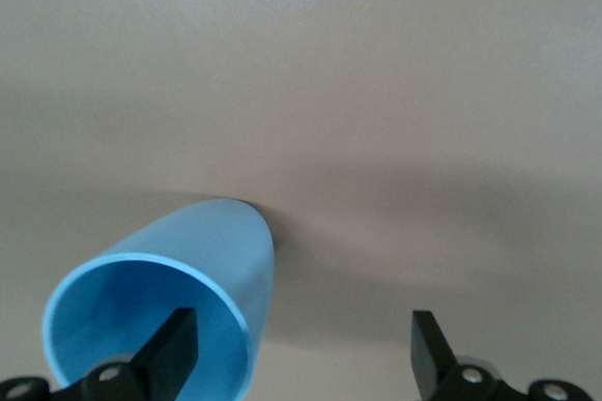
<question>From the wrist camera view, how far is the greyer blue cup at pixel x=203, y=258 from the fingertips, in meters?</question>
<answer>0.050</answer>
